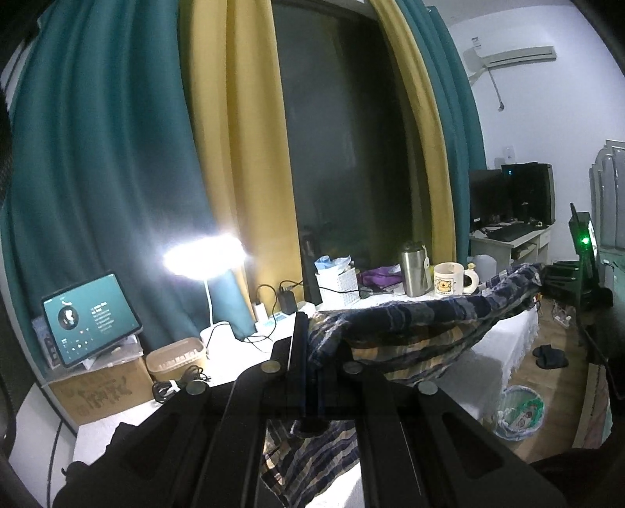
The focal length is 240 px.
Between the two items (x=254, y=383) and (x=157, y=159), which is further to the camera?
(x=157, y=159)

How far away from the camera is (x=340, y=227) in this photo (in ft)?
2.910

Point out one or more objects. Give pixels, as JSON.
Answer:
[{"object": "pants", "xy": [410, 324]}]

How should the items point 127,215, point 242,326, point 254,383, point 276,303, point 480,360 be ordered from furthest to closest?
point 276,303, point 242,326, point 127,215, point 480,360, point 254,383

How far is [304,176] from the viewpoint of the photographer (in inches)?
31.28

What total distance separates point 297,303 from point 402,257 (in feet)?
1.202

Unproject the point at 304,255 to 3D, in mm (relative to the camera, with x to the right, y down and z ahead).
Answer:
(-22, -10, 746)

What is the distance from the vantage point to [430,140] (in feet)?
2.676

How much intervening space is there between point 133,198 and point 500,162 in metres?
2.386

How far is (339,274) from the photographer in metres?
0.707

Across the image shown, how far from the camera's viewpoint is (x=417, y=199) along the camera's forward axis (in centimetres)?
95.7

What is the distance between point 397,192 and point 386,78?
57.3 cm

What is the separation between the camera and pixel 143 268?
482mm

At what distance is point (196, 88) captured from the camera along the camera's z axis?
1.380ft

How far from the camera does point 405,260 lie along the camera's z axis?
2.203 feet

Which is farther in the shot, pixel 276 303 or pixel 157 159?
pixel 276 303

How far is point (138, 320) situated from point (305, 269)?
20.32 inches

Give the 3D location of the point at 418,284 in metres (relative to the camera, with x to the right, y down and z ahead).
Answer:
(0.325, 0.076, 0.673)
